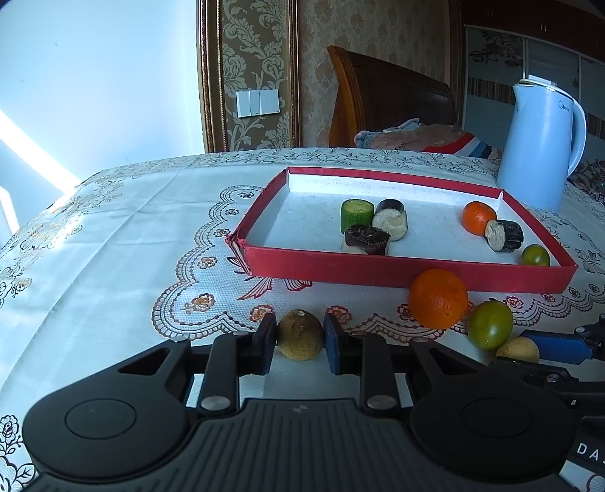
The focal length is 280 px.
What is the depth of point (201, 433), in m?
0.048
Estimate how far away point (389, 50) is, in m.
1.340
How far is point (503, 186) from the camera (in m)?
0.426
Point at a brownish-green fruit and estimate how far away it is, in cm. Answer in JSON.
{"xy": [300, 334], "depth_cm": 14.0}
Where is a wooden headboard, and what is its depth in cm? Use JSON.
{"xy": [393, 98], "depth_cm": 134.0}
